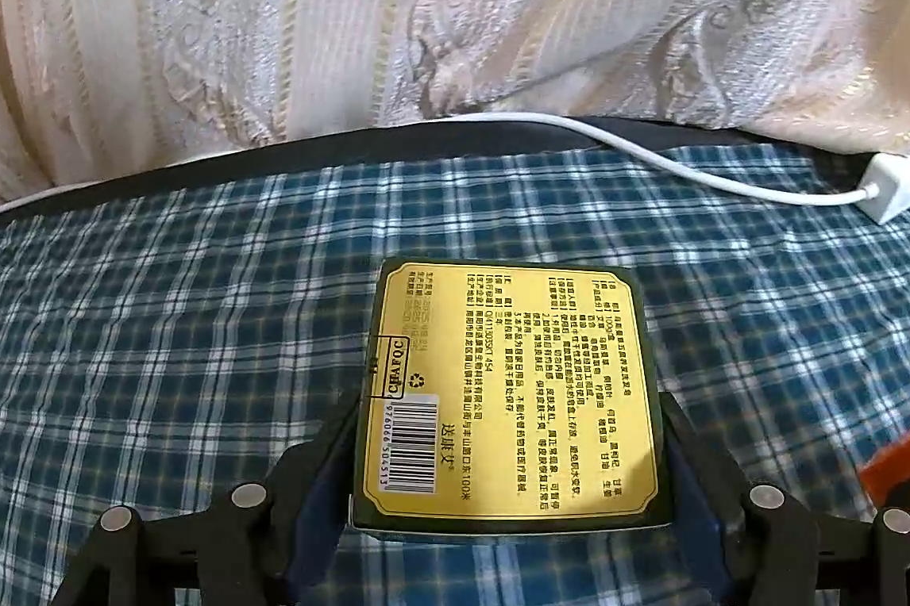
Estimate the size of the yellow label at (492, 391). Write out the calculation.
Actual size ~ 6.0 cm
Edges: (371, 388), (649, 396)
Size in pixels = sqrt((649 - 371)**2 + (396 - 388)**2) = 278 px
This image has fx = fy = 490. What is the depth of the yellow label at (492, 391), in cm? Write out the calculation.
Depth = focal length * actual size / size in pixels = 490 * 6.0 / 278 = 10.6 cm
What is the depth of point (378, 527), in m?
0.083
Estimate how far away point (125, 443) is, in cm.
15.6
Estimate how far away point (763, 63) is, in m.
0.247
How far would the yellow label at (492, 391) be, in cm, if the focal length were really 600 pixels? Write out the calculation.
Depth = focal length * actual size / size in pixels = 600 * 6.0 / 278 = 12.9 cm
